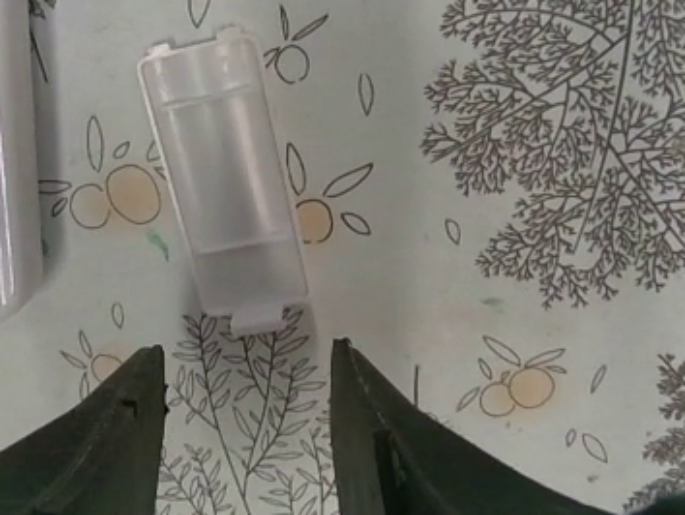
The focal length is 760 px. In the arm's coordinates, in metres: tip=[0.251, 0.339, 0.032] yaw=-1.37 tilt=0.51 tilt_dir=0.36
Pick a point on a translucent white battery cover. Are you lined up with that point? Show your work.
Translucent white battery cover: at (204, 88)
Going straight down, the gripper lands at: (255, 325)
Gap right in the image ≈ -0.010 m
Gap up in the image ≈ 0.051 m
Image right, in the arm's axes = (cos(yaw), sin(yaw)) = (cos(-1.37), sin(-1.37)) = (0.199, -0.980)
Image up, in the arm's axes = (-sin(yaw), cos(yaw)) = (0.980, 0.199)
Move = gap right · image right + gap up · image up = -0.010 · (0.199, -0.980) + 0.051 · (0.980, 0.199) = (0.048, 0.020) m
New position = tip + move = (0.251, 0.339) + (0.048, 0.020) = (0.299, 0.359) m
Distance to move = √(0.048² + 0.020²) = 0.052 m
Lined up (within 0.02 m)? 0.052 ≥ 0.02, so no
